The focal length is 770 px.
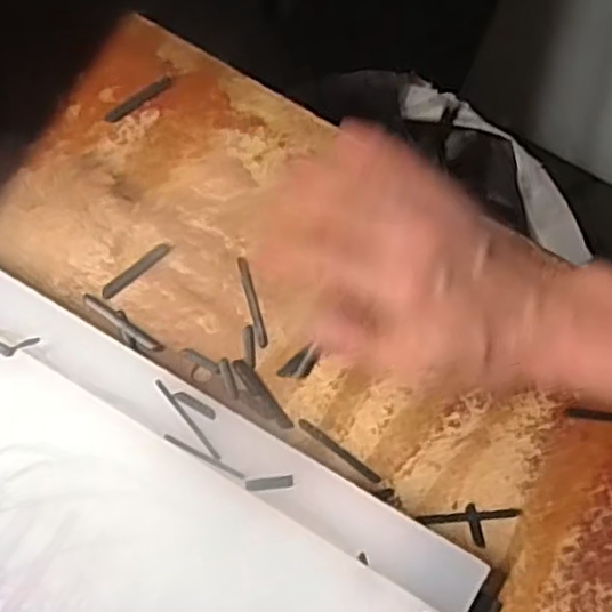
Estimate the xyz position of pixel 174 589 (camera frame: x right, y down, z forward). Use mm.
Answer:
(-58, 126, 349)

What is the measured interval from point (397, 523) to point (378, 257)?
12.7cm

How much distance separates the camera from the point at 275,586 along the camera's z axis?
351 millimetres

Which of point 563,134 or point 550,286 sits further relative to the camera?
point 563,134

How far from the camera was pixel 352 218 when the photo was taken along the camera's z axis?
35.9 centimetres

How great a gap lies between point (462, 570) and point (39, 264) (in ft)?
0.878

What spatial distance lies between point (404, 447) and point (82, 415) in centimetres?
16.1

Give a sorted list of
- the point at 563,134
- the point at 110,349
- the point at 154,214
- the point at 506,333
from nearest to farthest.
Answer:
the point at 506,333 < the point at 110,349 < the point at 154,214 < the point at 563,134

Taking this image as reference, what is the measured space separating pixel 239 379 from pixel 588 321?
177 mm

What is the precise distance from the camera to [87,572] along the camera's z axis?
35.0 cm

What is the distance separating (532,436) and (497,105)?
3.770 feet

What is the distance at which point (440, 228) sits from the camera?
0.346 metres

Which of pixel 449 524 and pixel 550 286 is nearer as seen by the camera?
pixel 550 286

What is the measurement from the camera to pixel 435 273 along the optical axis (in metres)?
0.337

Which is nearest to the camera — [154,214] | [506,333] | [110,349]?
[506,333]

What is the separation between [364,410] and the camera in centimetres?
40.5

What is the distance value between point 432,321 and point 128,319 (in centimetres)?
16.7

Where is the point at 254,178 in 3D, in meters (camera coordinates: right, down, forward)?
(-0.029, -0.071, 0.430)

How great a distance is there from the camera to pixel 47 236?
42.7cm

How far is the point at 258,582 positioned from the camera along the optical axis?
0.352m

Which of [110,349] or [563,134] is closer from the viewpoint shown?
[110,349]

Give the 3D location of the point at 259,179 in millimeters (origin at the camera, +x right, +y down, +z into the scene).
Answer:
(-25, -70, 430)

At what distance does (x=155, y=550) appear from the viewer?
35.3 cm
